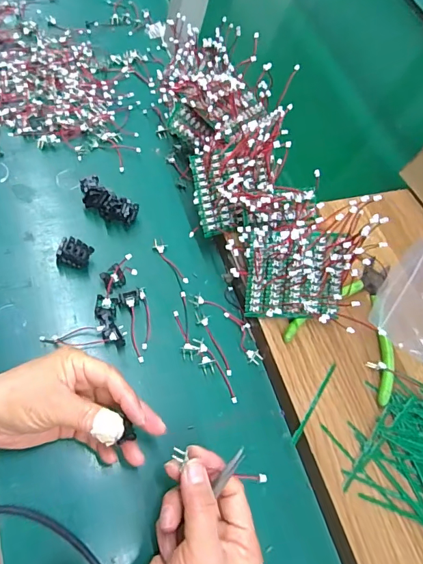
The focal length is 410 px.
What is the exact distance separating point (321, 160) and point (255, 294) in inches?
29.17

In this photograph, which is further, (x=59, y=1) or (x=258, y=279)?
(x=59, y=1)

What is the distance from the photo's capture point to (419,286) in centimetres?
46.7

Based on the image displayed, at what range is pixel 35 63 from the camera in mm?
487

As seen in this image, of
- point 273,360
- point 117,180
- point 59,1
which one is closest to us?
point 273,360

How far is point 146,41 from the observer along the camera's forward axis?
57.0 centimetres

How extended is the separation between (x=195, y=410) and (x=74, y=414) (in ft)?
0.420

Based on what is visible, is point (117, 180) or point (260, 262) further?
point (117, 180)

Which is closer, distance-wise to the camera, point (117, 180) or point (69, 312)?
point (69, 312)

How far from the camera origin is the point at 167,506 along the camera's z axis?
291 mm

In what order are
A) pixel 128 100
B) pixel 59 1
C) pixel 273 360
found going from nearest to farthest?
pixel 273 360, pixel 128 100, pixel 59 1

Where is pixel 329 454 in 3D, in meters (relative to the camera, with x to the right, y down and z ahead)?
(0.093, 0.142, 0.371)

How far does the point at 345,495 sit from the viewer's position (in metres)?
0.360

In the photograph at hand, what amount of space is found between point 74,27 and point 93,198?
316 millimetres

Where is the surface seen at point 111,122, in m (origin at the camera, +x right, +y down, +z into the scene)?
(-0.129, -0.200, 0.485)

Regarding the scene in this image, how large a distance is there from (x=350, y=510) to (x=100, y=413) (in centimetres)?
21.8

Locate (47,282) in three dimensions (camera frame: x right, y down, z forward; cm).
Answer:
(-16.7, -0.1, 38.8)

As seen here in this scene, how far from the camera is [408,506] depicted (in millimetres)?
369

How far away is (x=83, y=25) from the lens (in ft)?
1.816

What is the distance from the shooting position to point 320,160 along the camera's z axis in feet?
3.374

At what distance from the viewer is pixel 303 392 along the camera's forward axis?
15.31 inches

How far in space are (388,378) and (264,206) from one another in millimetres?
192

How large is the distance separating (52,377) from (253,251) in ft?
0.662
